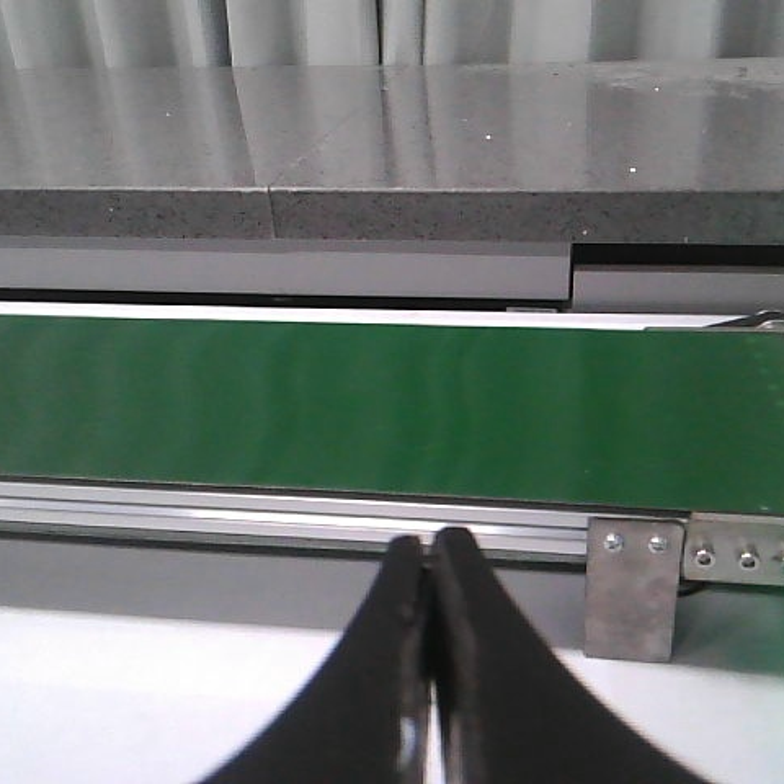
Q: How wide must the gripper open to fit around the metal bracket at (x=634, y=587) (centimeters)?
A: 3.3
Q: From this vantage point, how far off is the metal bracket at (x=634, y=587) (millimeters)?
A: 299
